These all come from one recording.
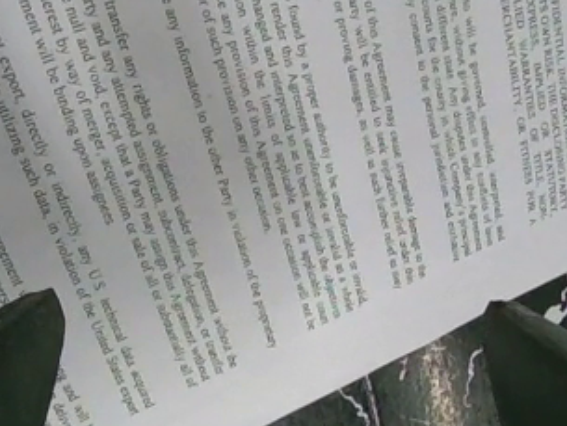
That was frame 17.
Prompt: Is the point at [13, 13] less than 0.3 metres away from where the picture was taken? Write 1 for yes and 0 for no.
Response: 1

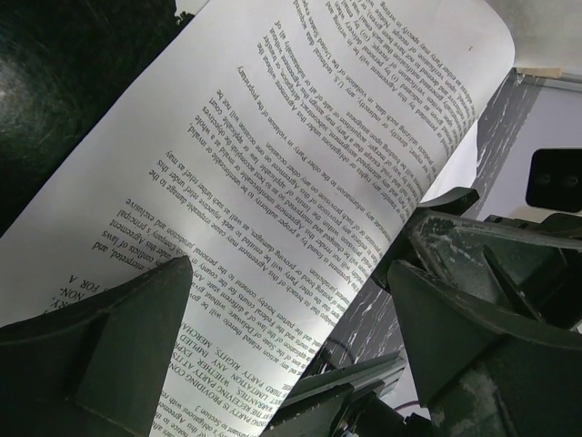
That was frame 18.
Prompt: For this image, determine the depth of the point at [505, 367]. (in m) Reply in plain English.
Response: It's 0.069 metres away.

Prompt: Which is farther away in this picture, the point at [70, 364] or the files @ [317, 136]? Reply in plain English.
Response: My answer is the files @ [317, 136].

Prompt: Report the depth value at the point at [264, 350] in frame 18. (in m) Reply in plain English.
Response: Somewhere near 0.163 metres.

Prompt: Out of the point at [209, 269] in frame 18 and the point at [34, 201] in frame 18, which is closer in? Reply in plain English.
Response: Pretty sure it's the point at [34, 201] in frame 18.

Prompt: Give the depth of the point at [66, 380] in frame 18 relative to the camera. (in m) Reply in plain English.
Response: The camera is 0.069 metres from the point at [66, 380] in frame 18.

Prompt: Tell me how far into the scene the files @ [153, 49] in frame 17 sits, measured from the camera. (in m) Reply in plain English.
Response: The files @ [153, 49] in frame 17 sits about 0.170 metres away.

